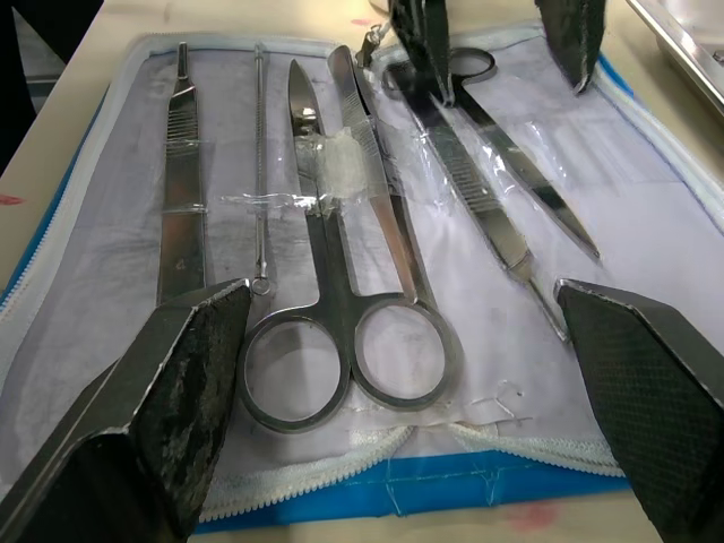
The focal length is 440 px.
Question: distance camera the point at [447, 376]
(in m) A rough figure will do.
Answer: roughly 0.09 m

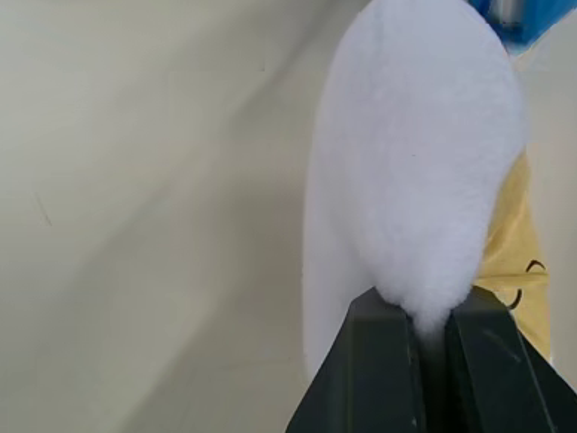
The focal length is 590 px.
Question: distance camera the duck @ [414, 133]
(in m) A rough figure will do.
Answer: roughly 0.08 m

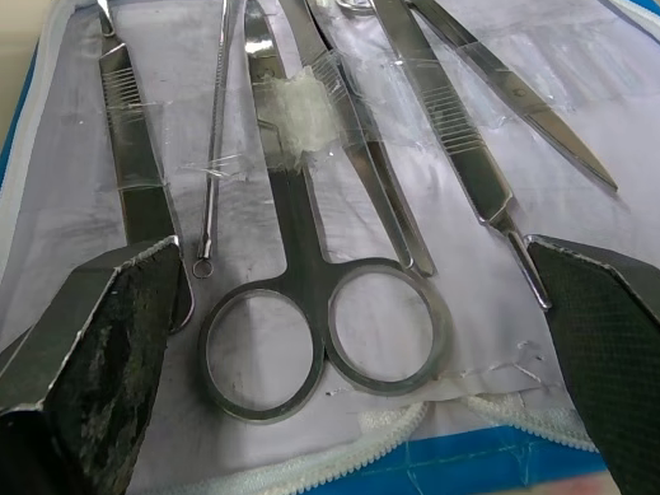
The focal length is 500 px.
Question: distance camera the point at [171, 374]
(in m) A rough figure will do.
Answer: roughly 0.09 m

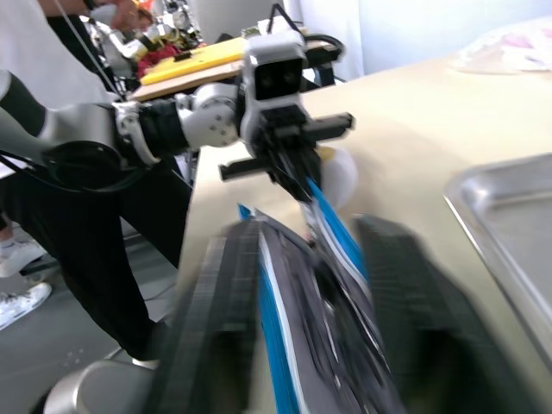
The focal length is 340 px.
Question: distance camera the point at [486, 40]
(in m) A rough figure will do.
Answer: roughly 0.60 m

